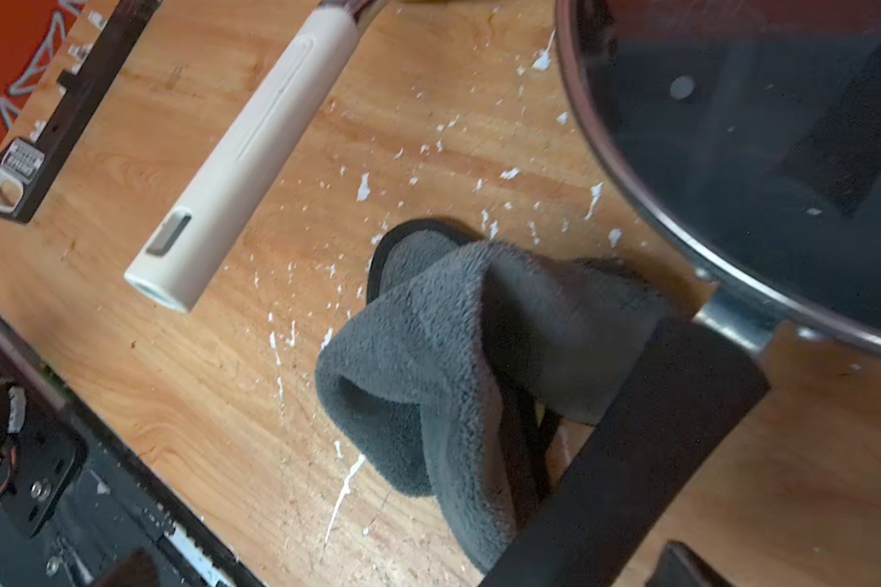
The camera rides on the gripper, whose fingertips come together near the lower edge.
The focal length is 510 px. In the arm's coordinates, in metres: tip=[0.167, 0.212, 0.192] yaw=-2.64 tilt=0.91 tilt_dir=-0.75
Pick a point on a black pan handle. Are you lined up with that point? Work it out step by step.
Black pan handle: at (578, 534)
Spot straight below the gripper: (502, 546)
Gap right in the image ~ 0.023 m
Gap up in the image ~ 0.004 m
Image right, in the arm's axes = (cos(yaw), sin(yaw)) = (cos(-2.64), sin(-2.64)) = (-0.877, -0.481)
Image up, in the arm's axes = (-sin(yaw), cos(yaw)) = (0.481, -0.877)
Move = gap right * image right + gap up * image up = 0.023 * (-0.877, -0.481) + 0.004 * (0.481, -0.877) = (-0.018, -0.015) m
New position = tip + move = (0.167, 0.212) + (-0.018, -0.015) = (0.149, 0.197) m
Distance to move = sqrt((-0.018)**2 + (-0.015)**2) = 0.023 m
Lined up (within 0.02 m)? 0.023 >= 0.02, so no
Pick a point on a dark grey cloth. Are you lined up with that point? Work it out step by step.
Dark grey cloth: at (451, 350)
Spot straight below the gripper: (502, 546)
Gap right in the image ~ -0.013 m
Gap up in the image ~ 0.058 m
Image right, in the arm's axes = (cos(yaw), sin(yaw)) = (cos(-2.64), sin(-2.64)) = (-0.877, -0.481)
Image up, in the arm's axes = (-sin(yaw), cos(yaw)) = (0.481, -0.877)
Move = gap right * image right + gap up * image up = -0.013 * (-0.877, -0.481) + 0.058 * (0.481, -0.877) = (0.039, -0.045) m
New position = tip + move = (0.167, 0.212) + (0.039, -0.045) = (0.206, 0.167) m
Distance to move = sqrt(0.039**2 + (-0.045)**2) = 0.060 m
Lined up (within 0.02 m)? 0.060 >= 0.02, so no
